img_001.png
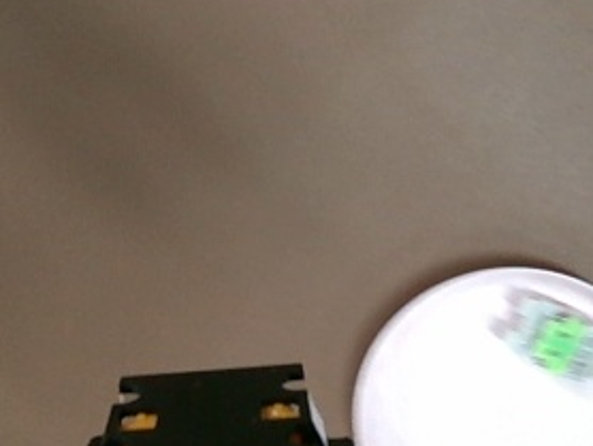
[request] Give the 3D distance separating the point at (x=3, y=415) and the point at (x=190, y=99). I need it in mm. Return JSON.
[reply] {"estimate_mm": 239}
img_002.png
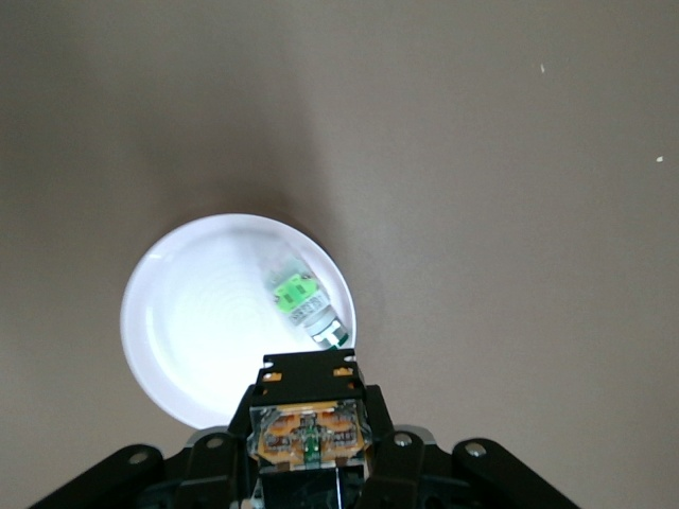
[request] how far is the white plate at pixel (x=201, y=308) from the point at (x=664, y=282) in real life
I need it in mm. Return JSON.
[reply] {"estimate_mm": 404}
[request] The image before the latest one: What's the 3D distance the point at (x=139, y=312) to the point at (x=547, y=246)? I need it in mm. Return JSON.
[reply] {"estimate_mm": 251}
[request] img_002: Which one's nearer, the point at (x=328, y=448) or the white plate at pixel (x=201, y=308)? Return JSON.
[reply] {"estimate": "point at (x=328, y=448)"}
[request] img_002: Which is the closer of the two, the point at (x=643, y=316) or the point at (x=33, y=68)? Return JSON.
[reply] {"estimate": "point at (x=33, y=68)"}
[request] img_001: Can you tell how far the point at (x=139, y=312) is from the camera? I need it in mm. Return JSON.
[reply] {"estimate_mm": 515}
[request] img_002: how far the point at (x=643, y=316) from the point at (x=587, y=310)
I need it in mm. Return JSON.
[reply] {"estimate_mm": 54}
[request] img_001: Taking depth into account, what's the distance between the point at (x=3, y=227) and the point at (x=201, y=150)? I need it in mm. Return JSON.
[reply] {"estimate_mm": 134}
